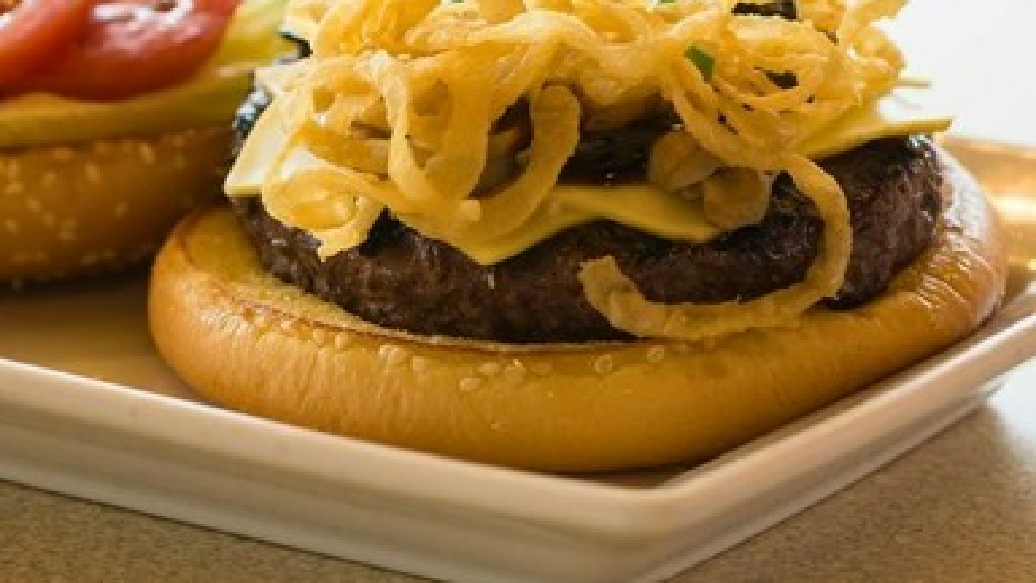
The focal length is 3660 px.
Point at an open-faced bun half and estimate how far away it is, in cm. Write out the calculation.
Position in the image: (554, 384)
Edge pixels: (174, 360), (991, 311)
Size in pixels = √((991 − 174)² + (360 − 311)²) = 818 px
True size ≈ 11.6 cm
Distance from the camera = focal length × true size ÷ size in pixels = 3660 × 11.6 ÷ 818 = 51.9 cm
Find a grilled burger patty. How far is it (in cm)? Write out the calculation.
Position in the image: (651, 263)
Edge pixels: (273, 273), (937, 214)
Size in pixels = √((937 − 273)² + (273 − 214)²) = 667 px
True size ≈ 9.6 cm
Distance from the camera = focal length × true size ÷ size in pixels = 3660 × 9.6 ÷ 667 = 52.7 cm
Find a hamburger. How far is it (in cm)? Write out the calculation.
Position in the image: (578, 203)
Edge pixels: (165, 244), (951, 163)
Size in pixels = √((951 − 165)² + (244 − 163)²) = 790 px
True size ≈ 11.4 cm
Distance from the camera = focal length × true size ÷ size in pixels = 3660 × 11.4 ÷ 790 = 52.8 cm
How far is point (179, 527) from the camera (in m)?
0.532
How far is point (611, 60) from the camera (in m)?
0.521
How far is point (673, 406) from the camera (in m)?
0.512
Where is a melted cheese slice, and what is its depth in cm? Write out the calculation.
Position in the image: (600, 198)
Edge pixels: (227, 192), (951, 122)
Size in pixels = √((951 − 227)² + (192 − 122)²) = 727 px
True size ≈ 10.4 cm
Distance from the camera = focal length × true size ÷ size in pixels = 3660 × 10.4 ÷ 727 = 52.4 cm
